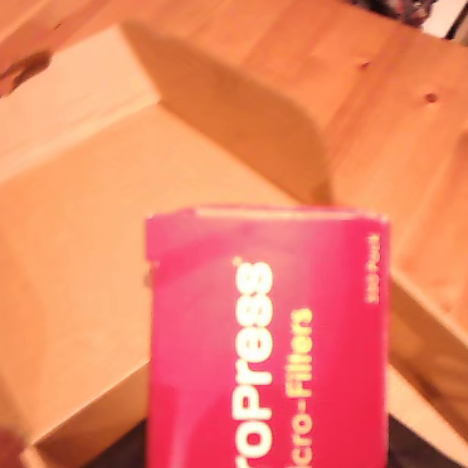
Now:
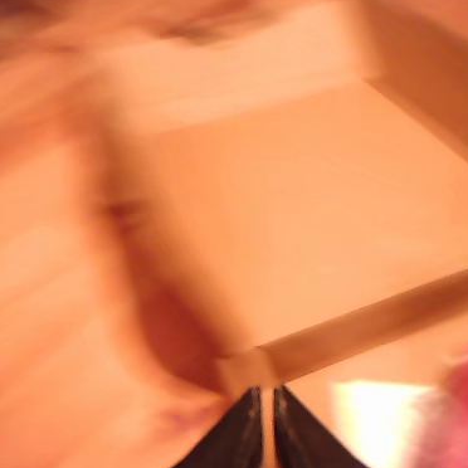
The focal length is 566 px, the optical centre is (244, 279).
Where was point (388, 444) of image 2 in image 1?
out of view
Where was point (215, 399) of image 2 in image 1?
out of view
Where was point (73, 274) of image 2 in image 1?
out of view
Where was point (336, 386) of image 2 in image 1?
hidden
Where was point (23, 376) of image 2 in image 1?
out of view
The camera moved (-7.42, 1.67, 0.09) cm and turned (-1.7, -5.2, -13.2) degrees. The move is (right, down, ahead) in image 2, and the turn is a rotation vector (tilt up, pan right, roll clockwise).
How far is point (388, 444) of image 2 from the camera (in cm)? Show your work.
Match in image 1: out of view, so can't triangulate
Depth by eye ≈ 30.3 cm
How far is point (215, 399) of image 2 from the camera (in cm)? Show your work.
Match in image 1: out of view, so can't triangulate
Depth by eye ≈ 31.1 cm
